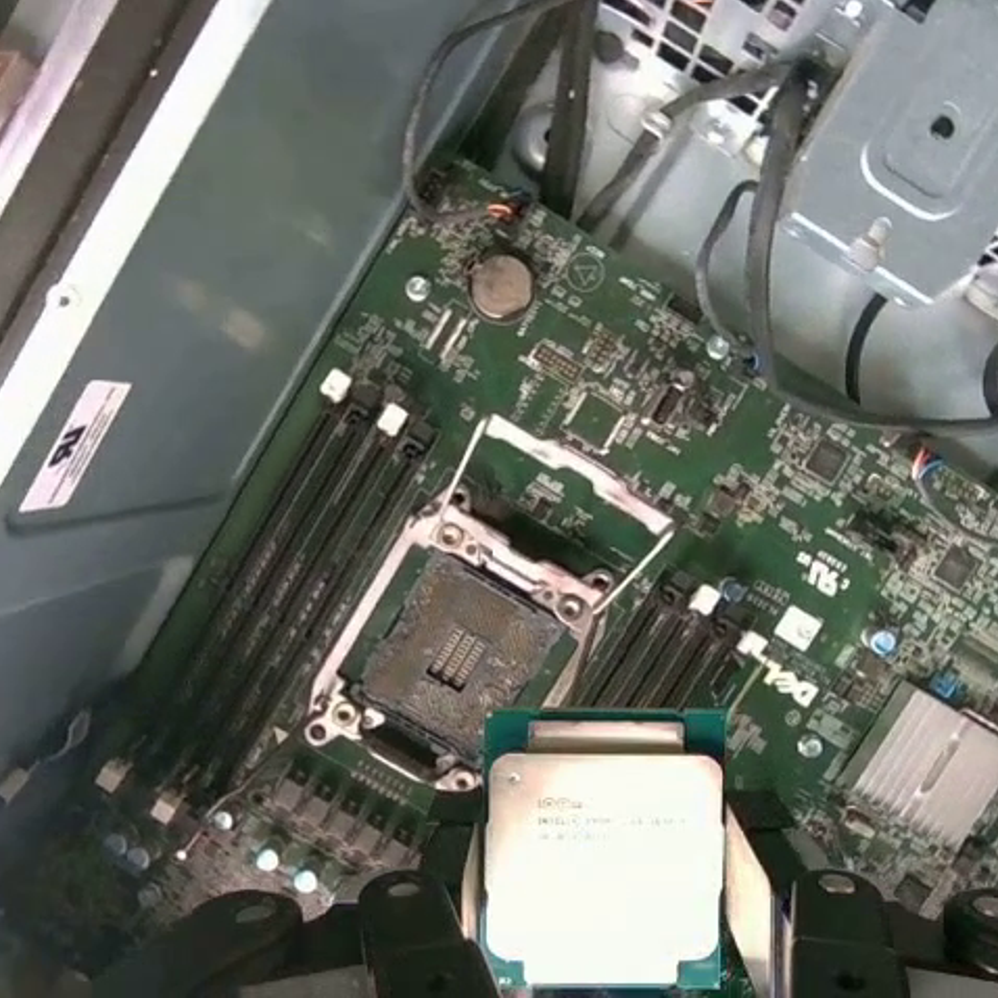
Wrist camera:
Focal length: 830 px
Q1. Find the true width of the finned silver heatsink @ [928, 769]. Roughly is fine. Tell me briefly.
A1. 2in, roughly.

Q2. Give the depth of the green motherboard relative to the camera. Roughly is fine. Tell me briefly.
A2. Roughly 11in.

Q3. How far apart are the finned silver heatsink @ [928, 769] and the green motherboard @ [806, 602] in real space, point to point? Roughly is fine. Tell me briefly.
A3. Approximately 3in.

Q4. Range to the finned silver heatsink @ [928, 769]? Roughly is fine. Tell me briefly.
A4. About 11in from the camera.

